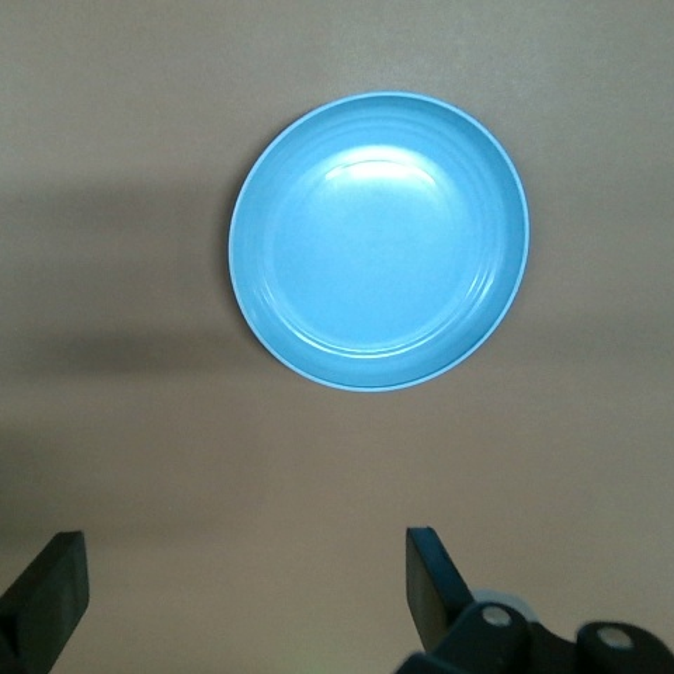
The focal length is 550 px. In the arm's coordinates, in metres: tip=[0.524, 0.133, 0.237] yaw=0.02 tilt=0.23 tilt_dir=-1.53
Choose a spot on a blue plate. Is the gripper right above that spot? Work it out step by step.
Blue plate: pixel (379, 240)
Going straight down, the gripper lands at: (262, 317)
Offset right in the picture ~ 0.081 m
Offset up in the picture ~ 0.049 m
Picture right, in the arm's axes = (cos(yaw), sin(yaw)) = (cos(0.02), sin(0.02)) = (1.000, 0.020)
Picture up, in the arm's axes = (-sin(yaw), cos(yaw)) = (-0.020, 1.000)
Move = offset right * picture right + offset up * picture up = 0.081 * (1.000, 0.020) + 0.049 * (-0.020, 1.000) = (0.080, 0.051) m
Goal = tip + move = (0.524, 0.133) + (0.080, 0.051) = (0.604, 0.184) m
Length of the move = sqrt(0.080**2 + 0.051**2) = 0.095 m
Lined up (within 0.02 m)? 0.095 >= 0.02, so no
